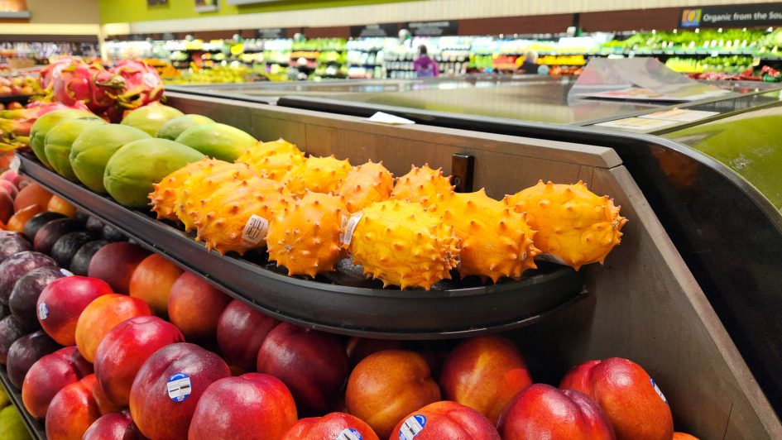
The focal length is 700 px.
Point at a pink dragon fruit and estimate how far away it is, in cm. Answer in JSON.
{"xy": [82, 85], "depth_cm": 127.3}
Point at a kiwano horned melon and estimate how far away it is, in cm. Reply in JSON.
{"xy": [570, 222], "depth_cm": 61.8}
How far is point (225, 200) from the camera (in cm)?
69.1
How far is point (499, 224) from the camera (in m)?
0.61
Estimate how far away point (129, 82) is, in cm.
129.5
